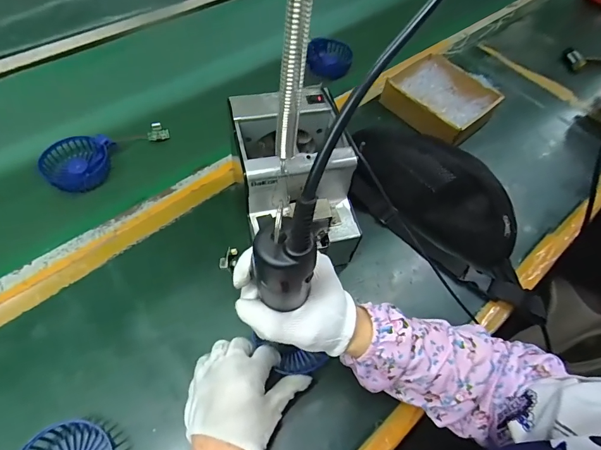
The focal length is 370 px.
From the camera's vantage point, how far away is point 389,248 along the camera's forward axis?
0.514 metres

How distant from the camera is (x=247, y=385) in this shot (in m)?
0.342

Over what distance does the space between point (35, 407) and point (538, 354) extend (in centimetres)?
50.3

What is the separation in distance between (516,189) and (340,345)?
44.0 cm

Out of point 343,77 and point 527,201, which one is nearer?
point 527,201

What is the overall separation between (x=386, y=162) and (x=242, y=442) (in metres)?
0.387

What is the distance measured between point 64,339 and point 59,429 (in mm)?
97

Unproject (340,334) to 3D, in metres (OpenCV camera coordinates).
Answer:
(0.032, 0.088, 0.300)

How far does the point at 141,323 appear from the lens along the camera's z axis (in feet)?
1.433

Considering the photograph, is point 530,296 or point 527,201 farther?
point 527,201

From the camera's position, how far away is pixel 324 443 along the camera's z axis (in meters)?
0.388

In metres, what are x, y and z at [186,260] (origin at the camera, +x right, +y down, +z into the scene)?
(-0.148, 0.046, 0.484)

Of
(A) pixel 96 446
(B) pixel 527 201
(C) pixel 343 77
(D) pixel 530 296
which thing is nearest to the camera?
(A) pixel 96 446

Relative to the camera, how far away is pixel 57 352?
41.4 centimetres

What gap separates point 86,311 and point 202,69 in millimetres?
476

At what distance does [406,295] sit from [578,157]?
1.243 feet

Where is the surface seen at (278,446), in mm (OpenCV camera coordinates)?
(-22, 229, 384)

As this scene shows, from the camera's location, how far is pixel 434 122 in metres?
0.577

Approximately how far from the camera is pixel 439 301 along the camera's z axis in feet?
1.540

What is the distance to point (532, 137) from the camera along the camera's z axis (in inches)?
24.96

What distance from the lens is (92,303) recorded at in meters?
0.445

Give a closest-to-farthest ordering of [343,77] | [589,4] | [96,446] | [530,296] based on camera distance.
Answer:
[96,446] < [530,296] < [343,77] < [589,4]

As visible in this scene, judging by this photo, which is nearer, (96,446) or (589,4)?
(96,446)
